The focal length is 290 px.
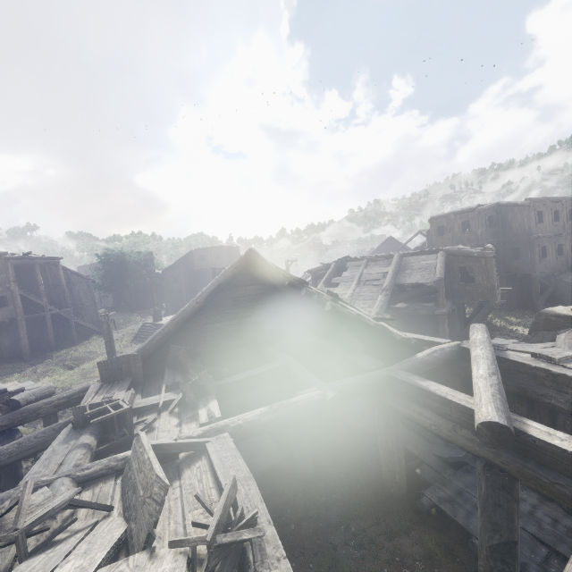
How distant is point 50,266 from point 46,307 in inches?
224

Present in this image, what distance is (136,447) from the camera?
399 centimetres

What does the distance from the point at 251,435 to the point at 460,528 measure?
5.25 m

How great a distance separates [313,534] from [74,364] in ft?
83.6

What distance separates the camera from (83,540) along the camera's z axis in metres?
2.88

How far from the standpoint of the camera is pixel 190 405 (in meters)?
6.06

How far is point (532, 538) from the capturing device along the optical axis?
17.7 feet

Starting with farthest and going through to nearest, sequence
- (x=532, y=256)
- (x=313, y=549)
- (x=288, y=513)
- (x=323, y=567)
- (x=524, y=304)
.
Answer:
(x=524, y=304) → (x=532, y=256) → (x=288, y=513) → (x=313, y=549) → (x=323, y=567)

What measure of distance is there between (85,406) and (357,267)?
1666cm

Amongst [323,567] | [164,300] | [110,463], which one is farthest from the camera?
[164,300]

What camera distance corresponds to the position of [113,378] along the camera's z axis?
24.8 feet

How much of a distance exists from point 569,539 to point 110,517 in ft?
25.4

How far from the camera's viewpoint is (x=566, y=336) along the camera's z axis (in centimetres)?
787

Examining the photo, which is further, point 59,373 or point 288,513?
point 59,373

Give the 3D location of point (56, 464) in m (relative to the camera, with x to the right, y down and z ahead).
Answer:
(-3.49, 2.71, 4.35)

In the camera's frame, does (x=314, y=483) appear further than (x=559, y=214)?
No

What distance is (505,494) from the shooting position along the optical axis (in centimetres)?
446

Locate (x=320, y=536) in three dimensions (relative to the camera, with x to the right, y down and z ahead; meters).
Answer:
(0.76, 5.57, 6.35)

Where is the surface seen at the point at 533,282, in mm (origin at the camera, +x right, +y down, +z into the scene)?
(18996, -240, 21984)

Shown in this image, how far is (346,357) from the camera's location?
7.61m

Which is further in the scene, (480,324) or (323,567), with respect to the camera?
(480,324)

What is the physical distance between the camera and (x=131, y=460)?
3.94 metres

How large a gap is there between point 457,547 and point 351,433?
3.99 m
